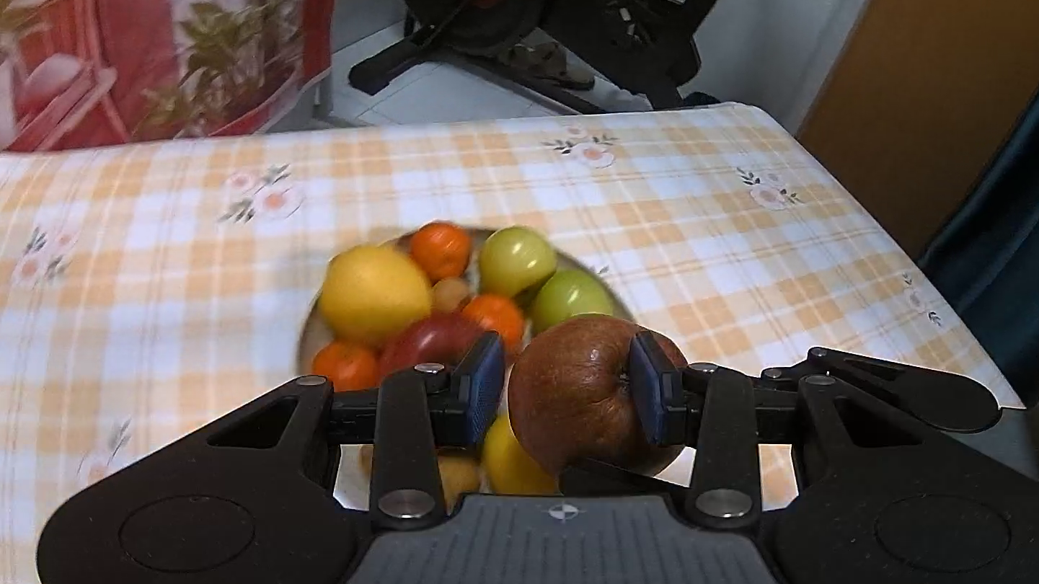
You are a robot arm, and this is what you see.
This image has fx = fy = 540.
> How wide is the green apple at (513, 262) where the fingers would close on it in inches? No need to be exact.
Roughly 2 inches.
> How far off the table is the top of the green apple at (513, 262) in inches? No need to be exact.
Roughly 2 inches.
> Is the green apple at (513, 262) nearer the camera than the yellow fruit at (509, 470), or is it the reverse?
The yellow fruit.
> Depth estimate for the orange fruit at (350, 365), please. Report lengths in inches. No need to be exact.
Roughly 10 inches.
